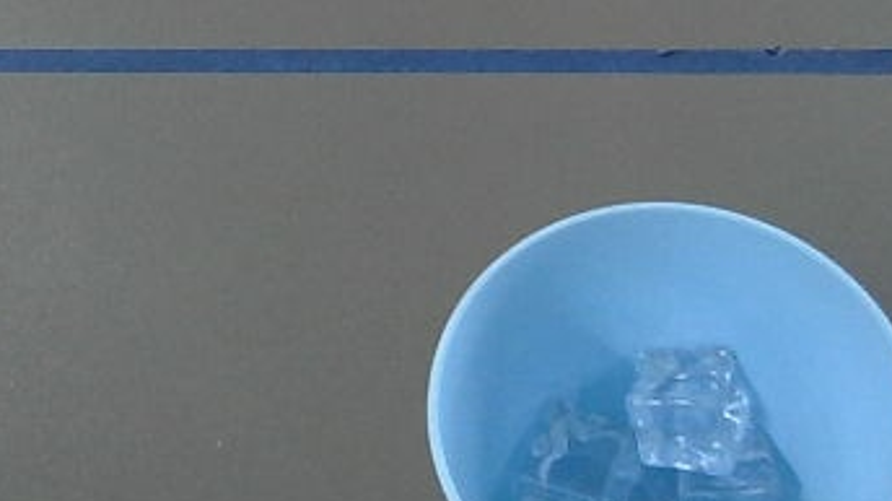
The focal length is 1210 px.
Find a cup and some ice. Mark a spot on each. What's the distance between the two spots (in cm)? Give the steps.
Cup: pixel (613, 281), depth ≈ 22.3 cm
Ice: pixel (688, 398), depth ≈ 23.4 cm
Gap across the image ≈ 2.8 cm
Depth gap = 23.4 - 22.3 = 1.1 cm
Straight-line distance = √(gap across the image² + depth gap²) = √(2.8² + 1.1²) = 3.0 cm
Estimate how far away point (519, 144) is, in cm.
33.4
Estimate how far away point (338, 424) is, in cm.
28.4
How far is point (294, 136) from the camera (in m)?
0.341
